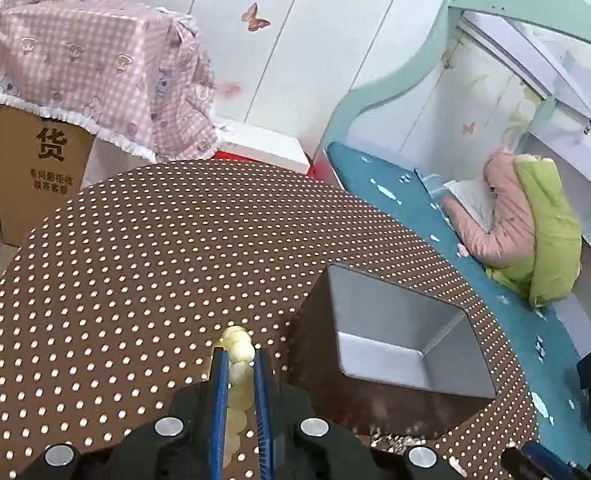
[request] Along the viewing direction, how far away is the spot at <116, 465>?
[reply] Its depth is about 5.5 centimetres.
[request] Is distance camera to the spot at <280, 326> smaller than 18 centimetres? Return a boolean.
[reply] False
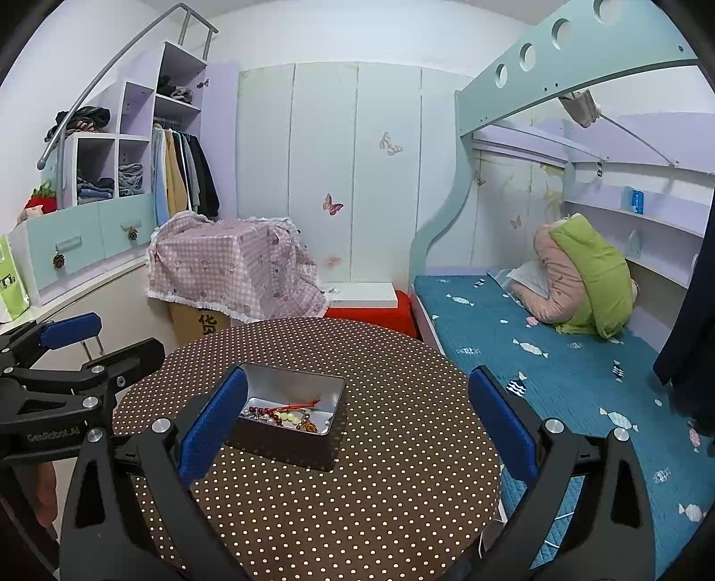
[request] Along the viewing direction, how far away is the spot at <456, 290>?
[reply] Its depth is about 151.9 centimetres.
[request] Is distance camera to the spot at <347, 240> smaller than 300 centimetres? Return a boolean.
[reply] True
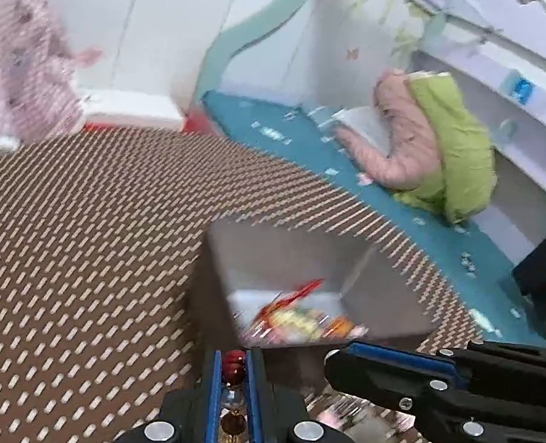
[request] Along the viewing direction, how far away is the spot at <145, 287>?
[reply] Its depth is about 25.2 centimetres.
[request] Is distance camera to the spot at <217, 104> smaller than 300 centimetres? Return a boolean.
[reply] True
